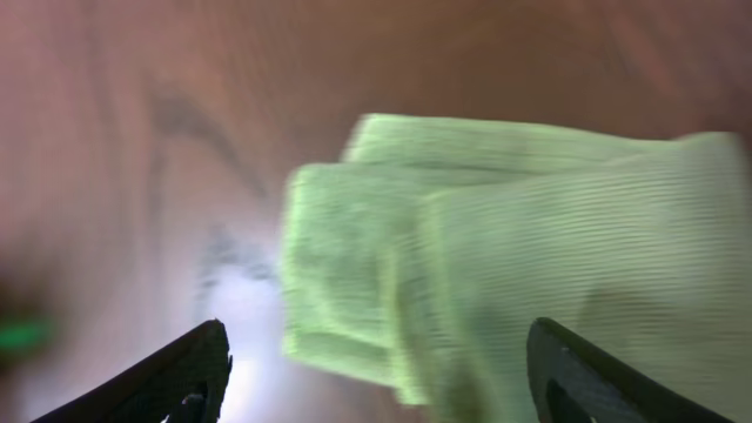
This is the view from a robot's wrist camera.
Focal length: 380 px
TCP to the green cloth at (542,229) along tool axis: 5.6 centimetres.
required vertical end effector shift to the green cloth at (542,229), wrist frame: 0.5 centimetres up.
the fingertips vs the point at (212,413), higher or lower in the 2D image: Higher.
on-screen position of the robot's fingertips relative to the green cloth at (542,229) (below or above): Below.
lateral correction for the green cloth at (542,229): Right.
